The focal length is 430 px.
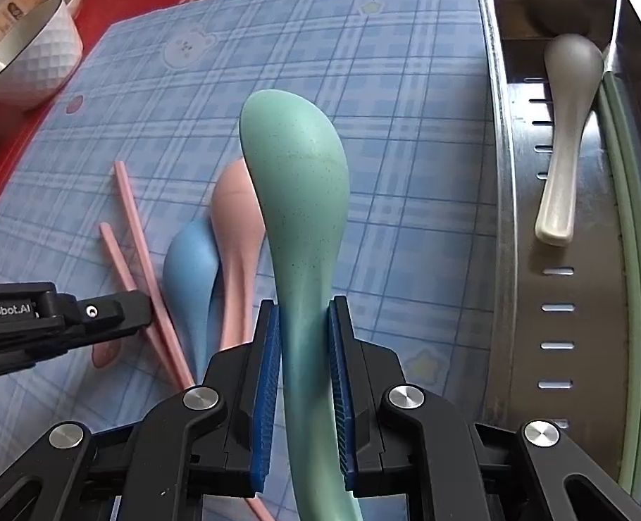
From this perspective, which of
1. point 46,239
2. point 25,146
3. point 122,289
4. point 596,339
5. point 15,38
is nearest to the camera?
point 596,339

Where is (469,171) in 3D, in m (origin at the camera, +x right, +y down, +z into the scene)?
(0.072, -0.042, 0.198)

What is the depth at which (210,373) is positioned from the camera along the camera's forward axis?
90 mm

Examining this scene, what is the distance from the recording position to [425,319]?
0.178 meters

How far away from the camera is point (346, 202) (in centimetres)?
13.1

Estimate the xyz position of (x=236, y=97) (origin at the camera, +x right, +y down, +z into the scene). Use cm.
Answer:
(-5.7, -10.9, 27.5)

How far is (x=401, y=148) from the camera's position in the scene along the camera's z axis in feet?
0.710

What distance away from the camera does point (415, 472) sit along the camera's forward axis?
0.220 ft

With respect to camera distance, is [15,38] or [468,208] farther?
[15,38]

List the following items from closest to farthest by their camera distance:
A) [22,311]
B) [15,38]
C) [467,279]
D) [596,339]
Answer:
[22,311] → [596,339] → [467,279] → [15,38]

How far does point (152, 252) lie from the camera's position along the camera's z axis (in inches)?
9.56

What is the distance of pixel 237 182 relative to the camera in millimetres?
219

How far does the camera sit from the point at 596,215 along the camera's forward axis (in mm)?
167

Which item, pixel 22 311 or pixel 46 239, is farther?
pixel 46 239

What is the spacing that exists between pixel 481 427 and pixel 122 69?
1.358 ft

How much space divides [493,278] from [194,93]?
0.244 m

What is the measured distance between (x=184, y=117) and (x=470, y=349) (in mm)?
240

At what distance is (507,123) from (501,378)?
3.86 inches

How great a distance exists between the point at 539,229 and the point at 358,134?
0.113m

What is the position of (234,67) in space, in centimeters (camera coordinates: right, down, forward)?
(-6.3, -14.0, 29.2)

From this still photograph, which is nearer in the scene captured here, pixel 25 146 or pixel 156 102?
pixel 156 102

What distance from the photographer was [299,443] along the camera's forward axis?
0.370 feet

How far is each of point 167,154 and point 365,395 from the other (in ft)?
0.795
